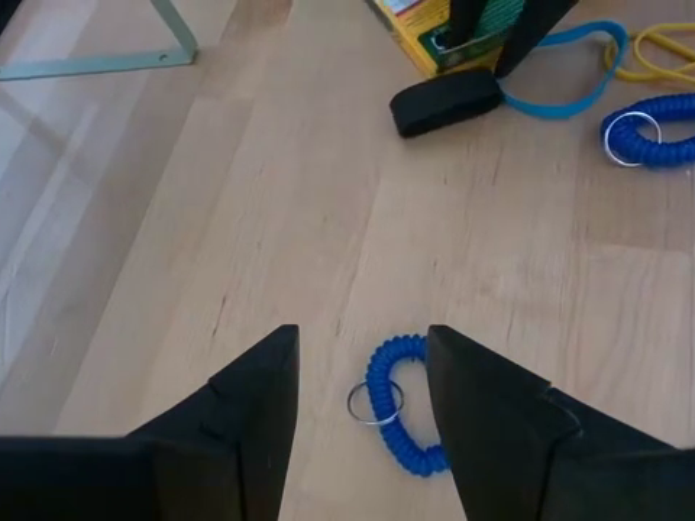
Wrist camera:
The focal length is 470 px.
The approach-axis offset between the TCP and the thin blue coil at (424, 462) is 5.3 centimeters.
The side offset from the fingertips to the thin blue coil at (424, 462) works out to 3.3 centimeters to the right.
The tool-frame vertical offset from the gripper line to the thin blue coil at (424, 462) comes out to 8.3 centimeters down.
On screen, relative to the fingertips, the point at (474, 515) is lower.
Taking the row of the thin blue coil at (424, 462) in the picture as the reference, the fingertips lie above it.
